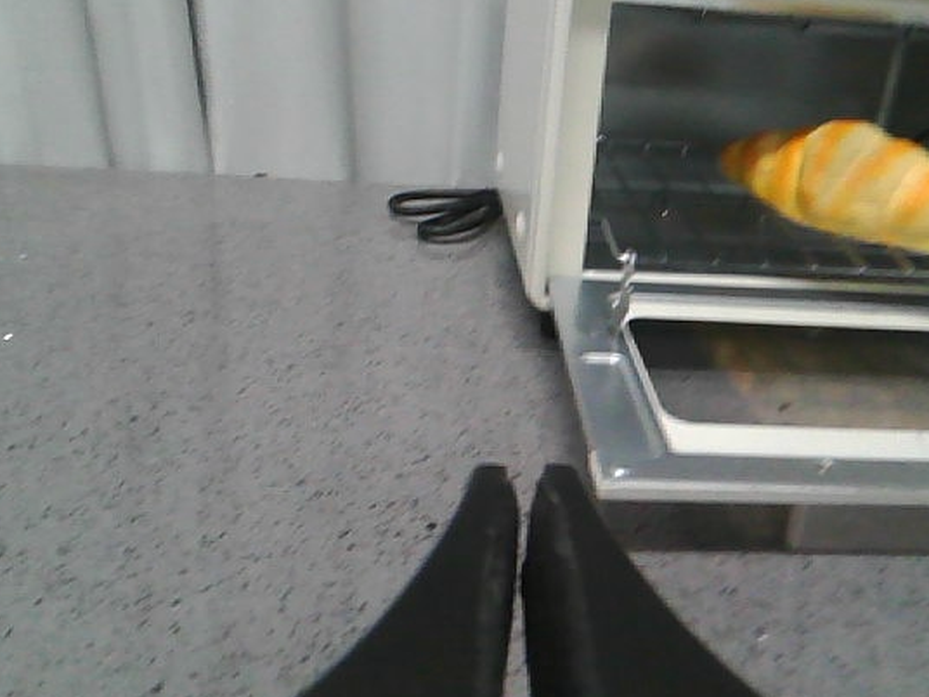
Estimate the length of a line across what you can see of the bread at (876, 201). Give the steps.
Real size ≈ 5.2 cm
Edge pixels: (868, 239), (892, 138)
Size in the image = √((892 - 868)² + (239 - 138)²) = 104 px
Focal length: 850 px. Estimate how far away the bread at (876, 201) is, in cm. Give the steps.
Distance = focal length · real size / size in the image = 850 · 5.2 / 104 = 42.5 cm
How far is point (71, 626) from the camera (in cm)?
25.9
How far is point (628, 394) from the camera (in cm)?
33.9
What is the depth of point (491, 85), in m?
0.659
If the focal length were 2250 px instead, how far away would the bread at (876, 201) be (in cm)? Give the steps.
Distance = focal length · real size / size in the image = 2250 · 5.2 / 104 = 112.5 cm
